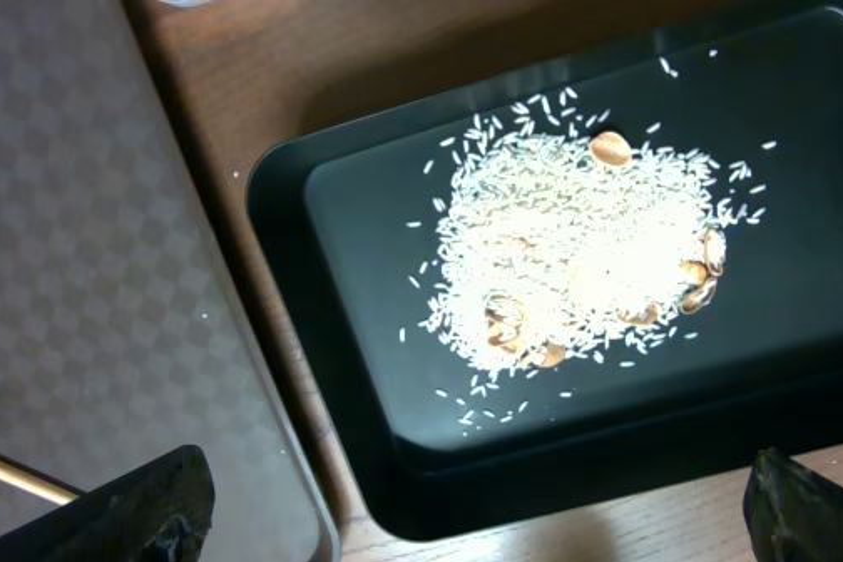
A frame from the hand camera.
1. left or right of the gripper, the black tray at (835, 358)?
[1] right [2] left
1
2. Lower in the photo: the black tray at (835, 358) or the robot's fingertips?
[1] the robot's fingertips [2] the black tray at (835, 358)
1
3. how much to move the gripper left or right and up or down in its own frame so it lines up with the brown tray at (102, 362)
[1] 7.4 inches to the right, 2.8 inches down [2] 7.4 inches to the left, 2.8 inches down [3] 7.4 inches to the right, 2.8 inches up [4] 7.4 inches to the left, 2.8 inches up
2
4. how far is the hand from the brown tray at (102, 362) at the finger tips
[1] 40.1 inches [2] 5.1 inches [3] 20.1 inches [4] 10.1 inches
4
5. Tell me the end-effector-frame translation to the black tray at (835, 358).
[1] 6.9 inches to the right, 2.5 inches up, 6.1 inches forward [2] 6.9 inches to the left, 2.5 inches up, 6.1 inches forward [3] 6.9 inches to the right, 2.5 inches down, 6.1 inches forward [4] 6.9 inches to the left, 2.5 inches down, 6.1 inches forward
3
